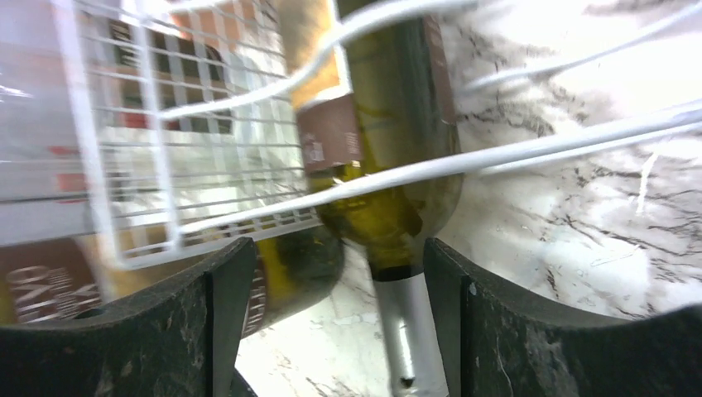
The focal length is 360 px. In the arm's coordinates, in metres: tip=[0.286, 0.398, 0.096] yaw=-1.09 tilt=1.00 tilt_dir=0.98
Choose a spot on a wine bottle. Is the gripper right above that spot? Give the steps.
Wine bottle: at (60, 280)
Going straight down, the gripper lands at: (343, 245)
Offset right in the image ≈ -0.068 m
Offset up in the image ≈ -0.009 m
Image right, in the arm's axes = (cos(yaw), sin(yaw)) = (cos(-1.09), sin(-1.09)) = (0.462, -0.887)
Image up, in the arm's axes = (-sin(yaw), cos(yaw)) = (0.887, 0.462)
Move = offset right * image right + offset up * image up = -0.068 * (0.462, -0.887) + (-0.009) * (0.887, 0.462) = (-0.039, 0.056) m
Target = tip + move = (0.286, 0.398) + (-0.039, 0.056) = (0.247, 0.454) m
Distance to move = sqrt((-0.039)^2 + 0.056^2) = 0.068 m
Lined up (within 0.02 m)? 0.068 >= 0.02, so no
